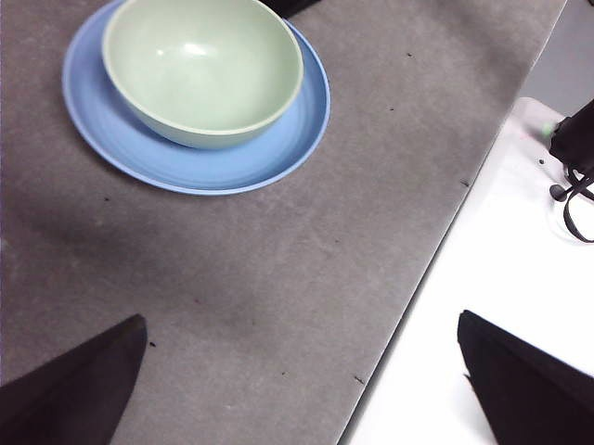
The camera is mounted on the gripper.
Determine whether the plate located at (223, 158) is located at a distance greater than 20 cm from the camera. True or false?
true
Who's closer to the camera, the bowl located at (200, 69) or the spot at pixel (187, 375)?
the spot at pixel (187, 375)
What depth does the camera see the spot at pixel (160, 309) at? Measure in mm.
roughly 320 mm
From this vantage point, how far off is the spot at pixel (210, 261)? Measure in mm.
roughly 340 mm
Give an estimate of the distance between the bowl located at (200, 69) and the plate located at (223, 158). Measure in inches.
roughly 3.5 in
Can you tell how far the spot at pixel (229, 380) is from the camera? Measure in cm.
roughly 31.2 cm
